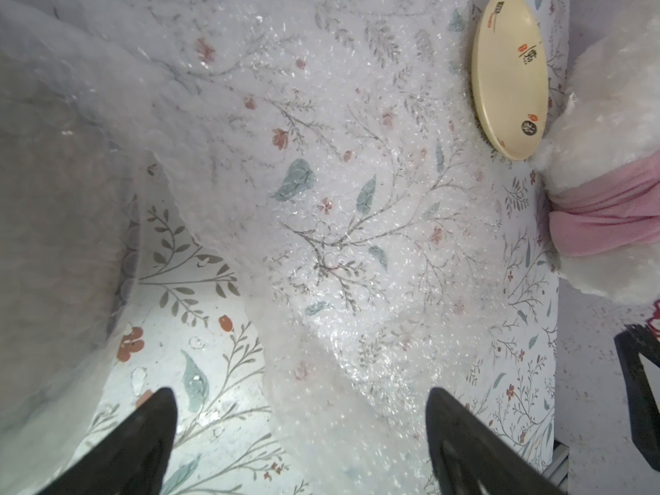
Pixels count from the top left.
camera range to the spot at 437,102 = 24.5 centimeters.
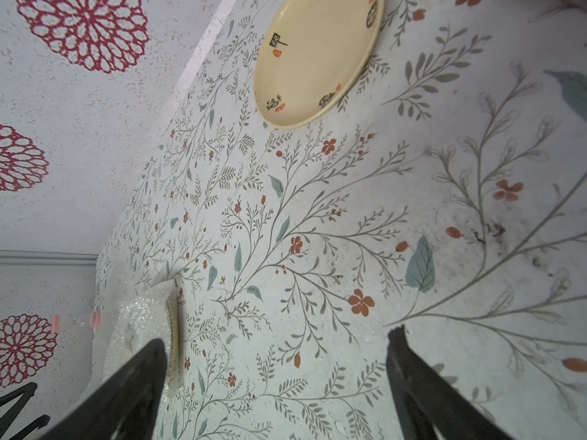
camera range to the spot at 119,387 = 6.7 centimeters.
